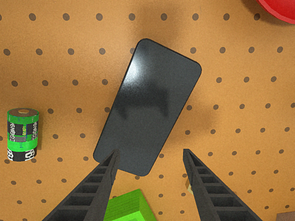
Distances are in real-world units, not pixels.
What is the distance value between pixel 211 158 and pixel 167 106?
0.093 metres

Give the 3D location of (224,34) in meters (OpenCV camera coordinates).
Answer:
(0.077, -0.076, 0.172)

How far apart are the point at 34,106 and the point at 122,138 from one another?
0.101 metres

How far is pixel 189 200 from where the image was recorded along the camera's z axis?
23.6cm

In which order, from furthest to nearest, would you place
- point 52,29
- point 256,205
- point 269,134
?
point 256,205, point 269,134, point 52,29

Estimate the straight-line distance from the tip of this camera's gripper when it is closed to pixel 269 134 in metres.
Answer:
0.159

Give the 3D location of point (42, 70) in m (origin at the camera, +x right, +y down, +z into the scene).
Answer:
(-0.106, -0.040, 0.174)

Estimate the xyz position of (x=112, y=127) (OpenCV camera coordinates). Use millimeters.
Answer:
(-38, 19, 188)

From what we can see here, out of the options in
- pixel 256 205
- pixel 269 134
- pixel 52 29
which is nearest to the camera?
pixel 52 29

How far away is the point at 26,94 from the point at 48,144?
6.1cm

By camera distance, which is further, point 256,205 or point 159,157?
point 256,205

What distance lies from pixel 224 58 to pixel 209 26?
0.117 feet

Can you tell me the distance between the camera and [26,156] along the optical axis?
0.178m

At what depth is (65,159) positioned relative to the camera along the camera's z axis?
0.207 meters

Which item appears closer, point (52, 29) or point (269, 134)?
point (52, 29)

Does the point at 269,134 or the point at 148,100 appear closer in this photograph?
the point at 148,100

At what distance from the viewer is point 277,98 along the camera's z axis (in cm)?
19.6

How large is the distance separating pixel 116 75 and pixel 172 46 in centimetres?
6.5

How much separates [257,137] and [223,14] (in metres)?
0.147

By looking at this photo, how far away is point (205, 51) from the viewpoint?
6.95 inches

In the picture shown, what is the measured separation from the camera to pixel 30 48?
16.7 centimetres

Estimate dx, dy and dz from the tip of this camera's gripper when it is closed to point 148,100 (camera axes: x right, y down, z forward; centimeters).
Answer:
(-0.2, -4.7, 3.6)

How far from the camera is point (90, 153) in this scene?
0.206 meters

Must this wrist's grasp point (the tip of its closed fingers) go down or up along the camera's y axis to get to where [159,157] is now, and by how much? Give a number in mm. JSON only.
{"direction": "down", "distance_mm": 21}

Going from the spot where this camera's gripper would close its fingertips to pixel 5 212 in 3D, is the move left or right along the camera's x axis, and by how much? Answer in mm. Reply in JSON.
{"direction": "left", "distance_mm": 190}

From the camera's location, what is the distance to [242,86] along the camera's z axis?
190mm

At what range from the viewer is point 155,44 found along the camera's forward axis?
16.4 centimetres
